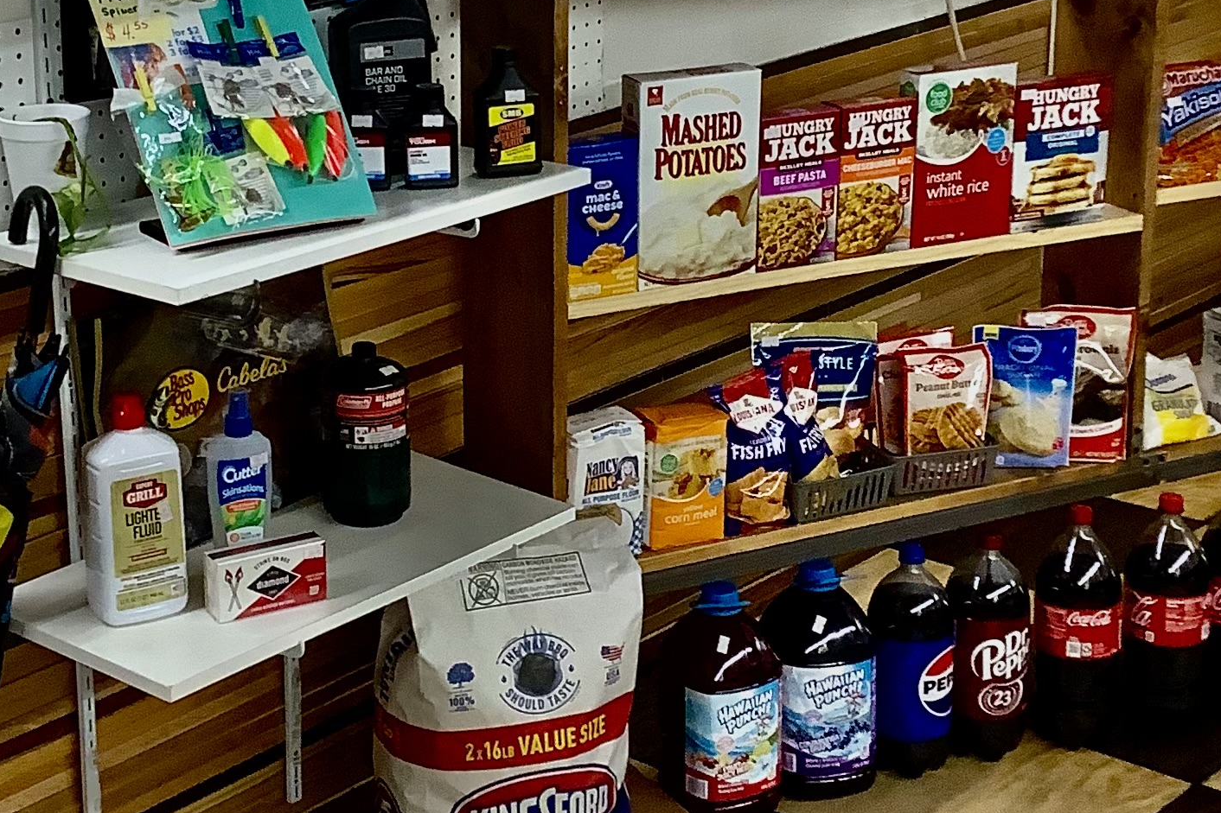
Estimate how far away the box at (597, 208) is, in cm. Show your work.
Edges: (603, 135), (602, 296)
Physical size: about 18.4 cm
Size in the image = sqrt((603 - 602)^2 + (296 - 135)^2) = 161 px
Focal length: about 2530 px
Distance = focal length * physical size / size in the image = 2530 * 18.4 / 161 = 289.1 cm
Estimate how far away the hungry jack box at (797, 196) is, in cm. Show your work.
Edges: (802, 105), (796, 267)
Physical size: about 19.1 cm
Size in the image = sqrt((802 - 796)^2 + (267 - 105)^2) = 162 px
Distance = focal length * physical size / size in the image = 2530 * 19.1 / 162 = 298.3 cm
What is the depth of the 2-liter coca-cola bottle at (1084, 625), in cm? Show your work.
Edges: (1078, 504), (1078, 747)
Physical size: about 31.2 cm
Size in the image = 747 - 504 = 243 px
Distance = focal length * physical size / size in the image = 2530 * 31.2 / 243 = 324.8 cm
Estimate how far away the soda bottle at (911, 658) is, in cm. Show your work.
Edges: (903, 542), (920, 776)
Physical size: about 29.8 cm
Size in the image = sqrt((920 - 903)^2 + (776 - 542)^2) = 235 px
Distance = focal length * physical size / size in the image = 2530 * 29.8 / 235 = 320.8 cm
